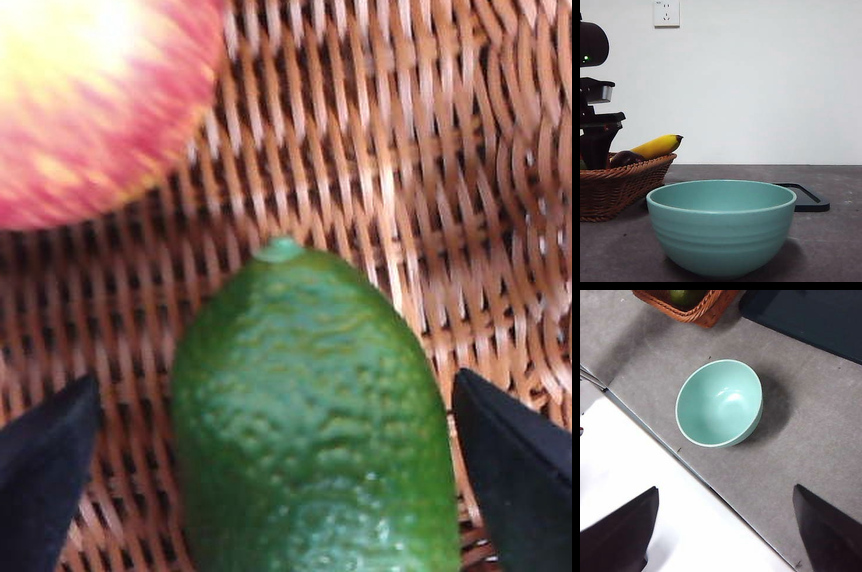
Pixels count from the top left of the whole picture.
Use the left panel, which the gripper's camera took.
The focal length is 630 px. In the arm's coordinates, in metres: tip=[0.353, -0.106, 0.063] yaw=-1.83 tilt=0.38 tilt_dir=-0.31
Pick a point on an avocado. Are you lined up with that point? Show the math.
Avocado: pixel (310, 424)
Where the gripper would land: (283, 390)
Offset right in the image ≈ 0.004 m
Offset up in the image ≈ -0.001 m
Image right, in the arm's axes = (cos(yaw), sin(yaw)) = (cos(-1.83), sin(-1.83)) = (-0.256, -0.967)
Image up, in the arm's axes = (-sin(yaw), cos(yaw)) = (0.967, -0.256)
Move = offset right * image right + offset up * image up = 0.004 * (-0.256, -0.967) + (-0.001) * (0.967, -0.256) = (-0.002, -0.004) m
Target = tip + move = (0.353, -0.106) + (-0.002, -0.004) = (0.351, -0.110) m
Distance to move = sqrt((-0.002)^2 + (-0.004)^2) = 0.004 m
Lined up (within 0.02 m)? 0.004 < 0.02, so yes
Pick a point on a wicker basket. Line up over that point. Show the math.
Wicker basket: pixel (518, 183)
Where the gripper would land: (283, 390)
Offset right in the image ≈ 0.058 m
Offset up in the image ≈ 0.043 m
Image right, in the arm's axes = (cos(yaw), sin(yaw)) = (cos(-1.83), sin(-1.83)) = (-0.256, -0.967)
Image up, in the arm's axes = (-sin(yaw), cos(yaw)) = (0.967, -0.256)
Move = offset right * image right + offset up * image up = 0.058 * (-0.256, -0.967) + 0.043 * (0.967, -0.256) = (0.027, -0.067) m
Target = tip + move = (0.353, -0.106) + (0.027, -0.067) = (0.380, -0.173) m
Distance to move = sqrt(0.027^2 + (-0.067)^2) = 0.072 m
Lined up already (within 0.02 m)? 0.072 >= 0.02, so no
